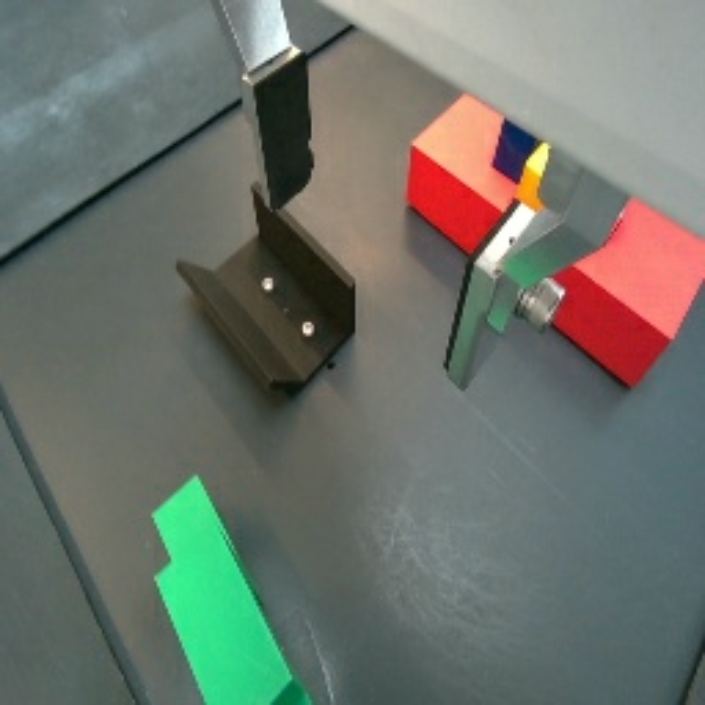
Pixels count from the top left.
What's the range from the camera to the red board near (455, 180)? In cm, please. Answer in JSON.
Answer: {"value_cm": 36.7}
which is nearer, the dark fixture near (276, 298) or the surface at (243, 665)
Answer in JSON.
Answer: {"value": "surface at (243, 665)"}
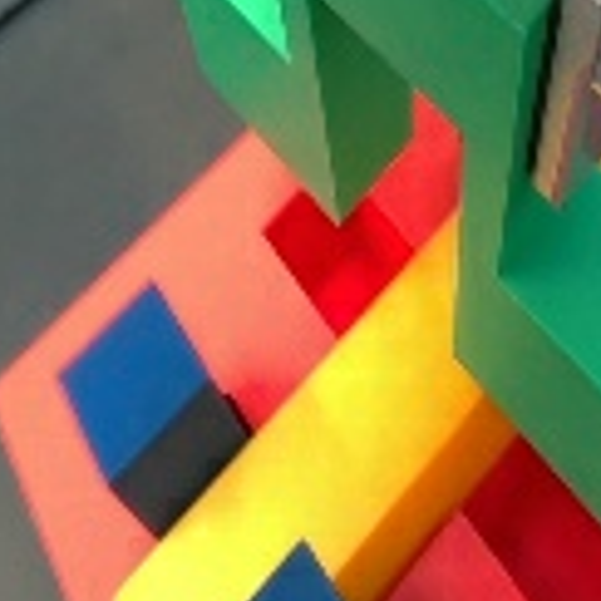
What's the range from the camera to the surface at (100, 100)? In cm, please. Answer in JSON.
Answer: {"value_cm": 40.4}
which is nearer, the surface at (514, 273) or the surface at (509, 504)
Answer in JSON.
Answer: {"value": "surface at (514, 273)"}
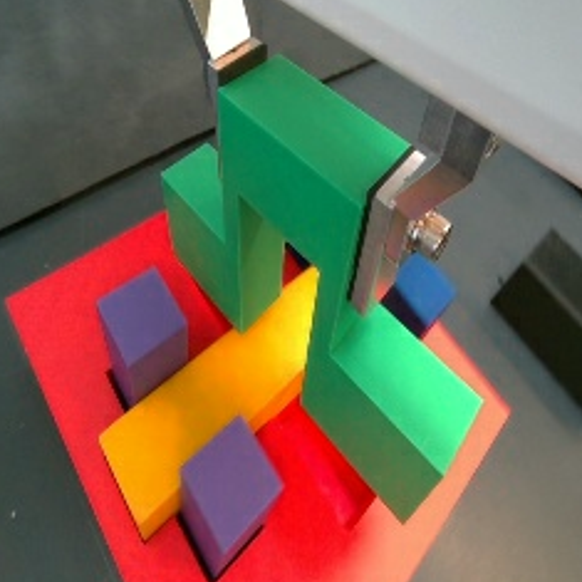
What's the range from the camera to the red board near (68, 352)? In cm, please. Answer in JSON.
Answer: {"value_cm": 21.2}
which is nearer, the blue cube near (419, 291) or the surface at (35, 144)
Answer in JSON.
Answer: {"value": "blue cube near (419, 291)"}
